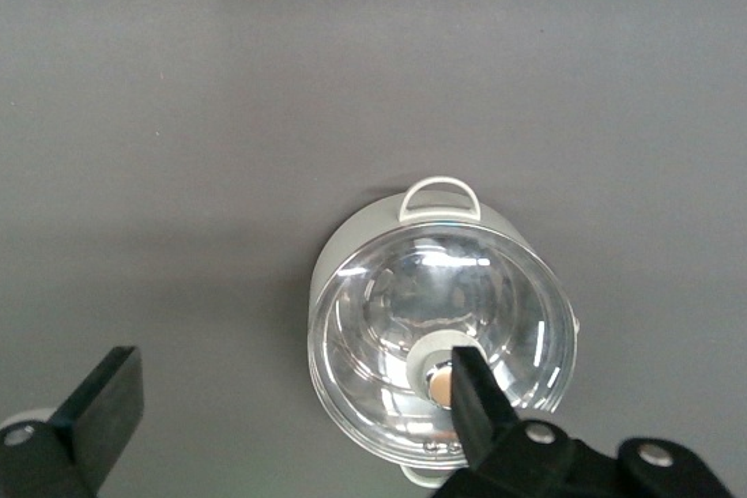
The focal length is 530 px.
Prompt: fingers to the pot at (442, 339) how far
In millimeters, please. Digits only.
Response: 302

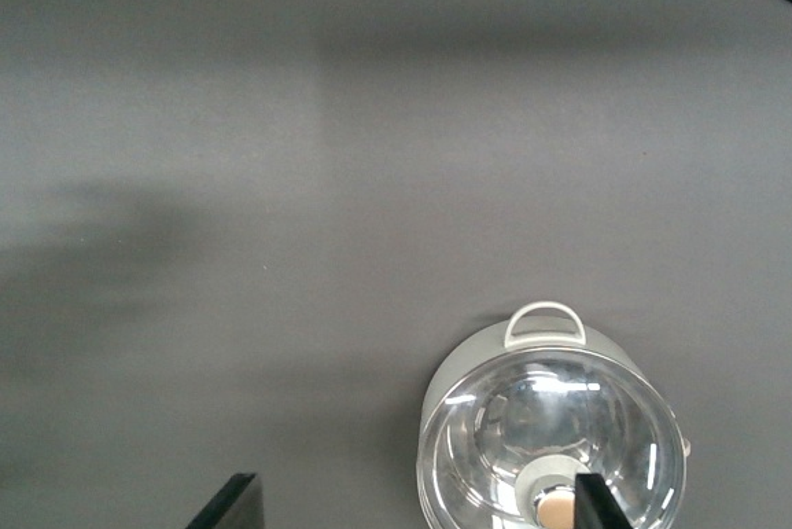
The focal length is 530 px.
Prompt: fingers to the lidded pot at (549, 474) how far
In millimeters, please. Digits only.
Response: 294

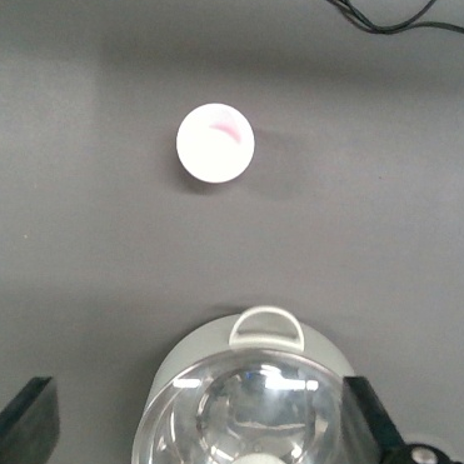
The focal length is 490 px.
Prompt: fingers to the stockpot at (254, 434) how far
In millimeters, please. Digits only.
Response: 437

